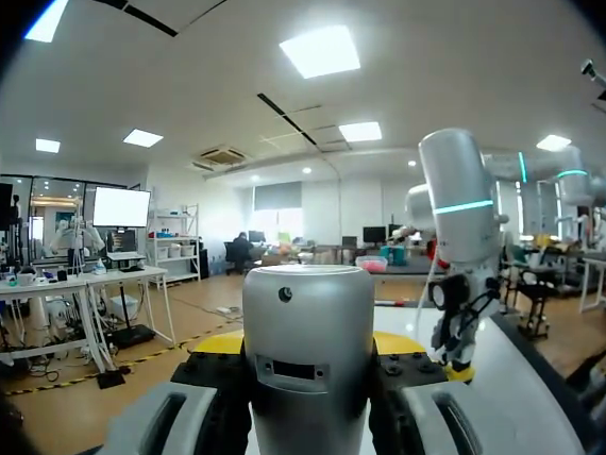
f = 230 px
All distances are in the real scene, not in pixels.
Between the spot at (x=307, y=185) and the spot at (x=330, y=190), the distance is 56 cm.
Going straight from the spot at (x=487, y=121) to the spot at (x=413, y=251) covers 299 cm.
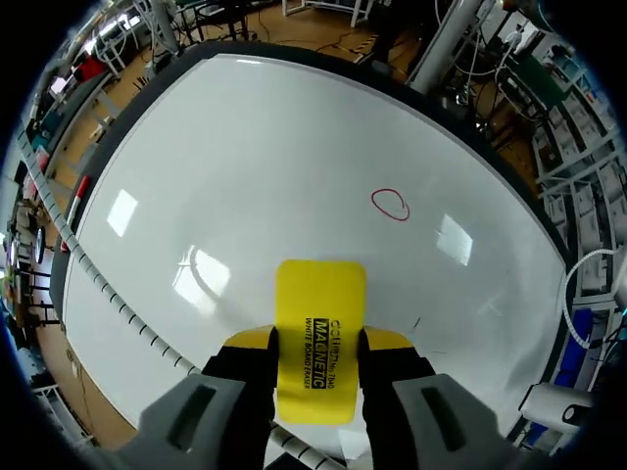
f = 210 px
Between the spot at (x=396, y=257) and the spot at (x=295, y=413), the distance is 15 cm.
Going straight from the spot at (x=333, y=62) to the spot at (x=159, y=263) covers 35 cm.
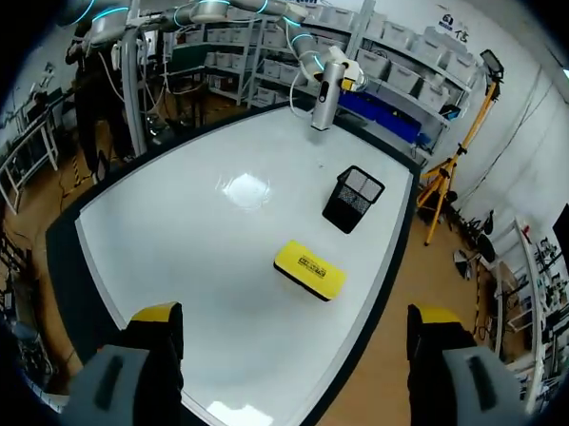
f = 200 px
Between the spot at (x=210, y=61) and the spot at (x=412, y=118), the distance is 305 cm.
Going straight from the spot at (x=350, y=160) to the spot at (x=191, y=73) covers 162 cm.
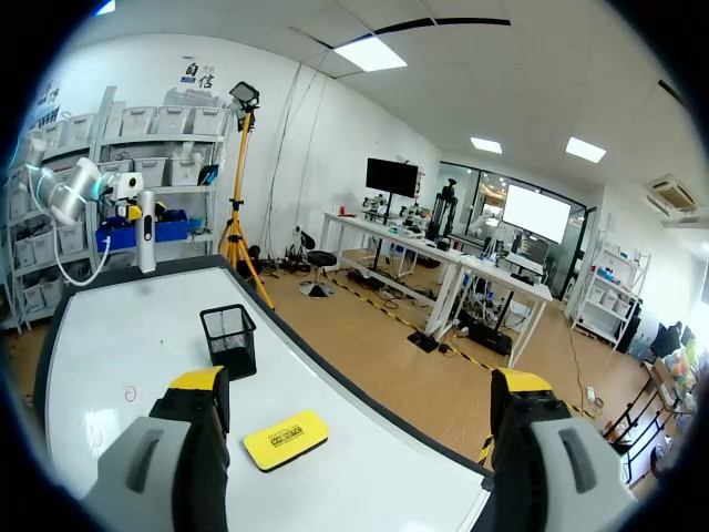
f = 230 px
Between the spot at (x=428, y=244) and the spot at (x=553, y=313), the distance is 318 cm.
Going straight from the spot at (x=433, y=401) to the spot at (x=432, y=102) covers 362 cm.
